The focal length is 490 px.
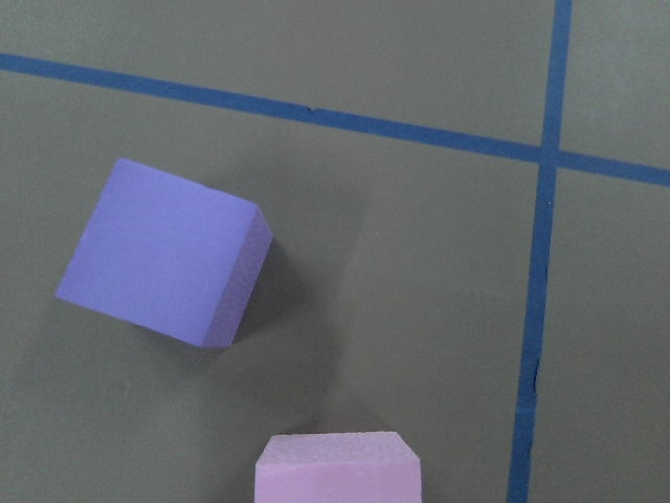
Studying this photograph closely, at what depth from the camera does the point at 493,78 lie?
0.899 ft

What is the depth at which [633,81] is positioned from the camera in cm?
27.5

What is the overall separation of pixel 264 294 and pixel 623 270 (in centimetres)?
18.9

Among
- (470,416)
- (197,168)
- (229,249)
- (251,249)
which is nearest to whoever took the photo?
(229,249)

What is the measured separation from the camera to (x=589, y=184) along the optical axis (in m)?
0.264

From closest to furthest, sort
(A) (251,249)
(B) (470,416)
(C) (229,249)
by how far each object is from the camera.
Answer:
(C) (229,249) → (A) (251,249) → (B) (470,416)

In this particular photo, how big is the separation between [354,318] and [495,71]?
160 millimetres

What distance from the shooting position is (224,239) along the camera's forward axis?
0.190m

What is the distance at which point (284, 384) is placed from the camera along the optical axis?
0.793 feet

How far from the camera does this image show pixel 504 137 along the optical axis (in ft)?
0.878

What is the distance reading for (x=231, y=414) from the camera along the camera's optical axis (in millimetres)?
238

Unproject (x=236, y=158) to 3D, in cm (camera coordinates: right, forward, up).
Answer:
(-5.3, 26.2, 5.1)

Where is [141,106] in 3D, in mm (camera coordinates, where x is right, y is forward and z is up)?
(-106, 267, 81)

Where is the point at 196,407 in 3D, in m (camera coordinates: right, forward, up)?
(-0.068, 0.239, -0.075)

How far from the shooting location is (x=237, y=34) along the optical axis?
27.6cm

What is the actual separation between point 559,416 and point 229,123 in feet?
0.751

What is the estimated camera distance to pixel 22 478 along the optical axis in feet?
0.760

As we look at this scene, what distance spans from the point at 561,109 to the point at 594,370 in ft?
0.466

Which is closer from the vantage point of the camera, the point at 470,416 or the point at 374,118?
the point at 470,416

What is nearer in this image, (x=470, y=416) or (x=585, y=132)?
(x=470, y=416)

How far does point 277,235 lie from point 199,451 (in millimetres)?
113

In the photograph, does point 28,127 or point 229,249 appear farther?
point 28,127

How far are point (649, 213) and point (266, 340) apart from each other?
21.5 centimetres
